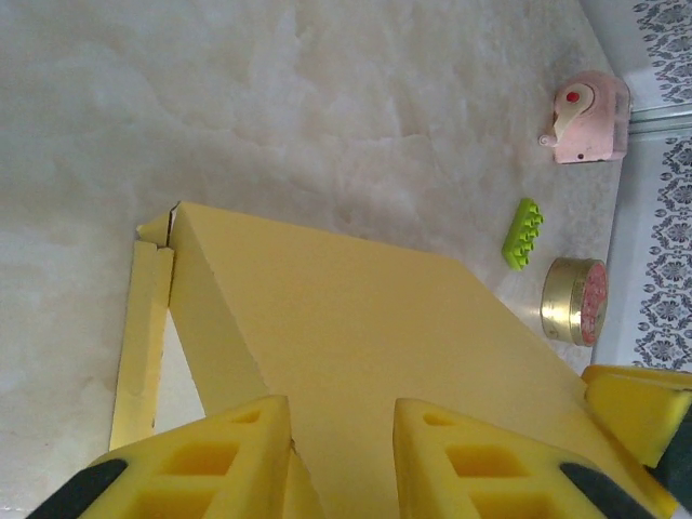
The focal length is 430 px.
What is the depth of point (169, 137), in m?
0.176
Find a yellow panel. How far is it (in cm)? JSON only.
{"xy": [357, 314], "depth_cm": 16.5}
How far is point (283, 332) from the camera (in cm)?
13.4
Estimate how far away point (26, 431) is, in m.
0.150
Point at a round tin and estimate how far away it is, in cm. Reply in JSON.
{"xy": [575, 300], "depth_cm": 43.9}
